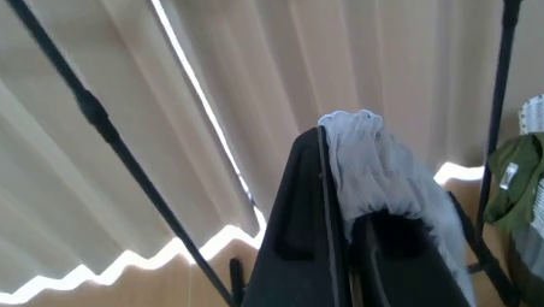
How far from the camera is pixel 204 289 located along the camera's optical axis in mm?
1283

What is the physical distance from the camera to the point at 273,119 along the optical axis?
1.06 meters

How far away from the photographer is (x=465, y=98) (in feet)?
3.52

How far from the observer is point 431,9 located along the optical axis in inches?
34.57

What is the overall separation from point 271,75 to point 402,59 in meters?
0.34

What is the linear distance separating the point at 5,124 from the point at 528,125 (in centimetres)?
124.2

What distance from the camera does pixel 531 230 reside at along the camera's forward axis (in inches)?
32.00

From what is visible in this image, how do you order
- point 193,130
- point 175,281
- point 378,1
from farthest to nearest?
point 175,281 > point 193,130 > point 378,1

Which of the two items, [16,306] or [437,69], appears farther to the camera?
[16,306]

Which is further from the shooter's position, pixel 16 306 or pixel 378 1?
pixel 16 306

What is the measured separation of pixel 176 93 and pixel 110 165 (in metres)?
0.31

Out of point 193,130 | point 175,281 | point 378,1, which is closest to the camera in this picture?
point 378,1

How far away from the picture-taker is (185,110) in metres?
1.00

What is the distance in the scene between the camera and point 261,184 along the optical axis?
1209mm

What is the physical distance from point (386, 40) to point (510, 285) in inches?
28.43

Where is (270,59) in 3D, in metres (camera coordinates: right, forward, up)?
(-0.004, 0.912, 0.217)

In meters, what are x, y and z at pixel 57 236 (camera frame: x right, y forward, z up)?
(-0.660, 1.265, -0.256)

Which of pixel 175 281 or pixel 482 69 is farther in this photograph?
pixel 175 281

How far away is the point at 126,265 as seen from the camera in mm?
1428

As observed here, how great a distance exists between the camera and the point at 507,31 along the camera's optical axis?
2.174 feet

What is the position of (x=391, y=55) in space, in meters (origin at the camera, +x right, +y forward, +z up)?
(0.300, 0.973, 0.246)

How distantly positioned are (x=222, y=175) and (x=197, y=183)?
0.381 feet

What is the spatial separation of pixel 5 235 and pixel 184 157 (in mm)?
602
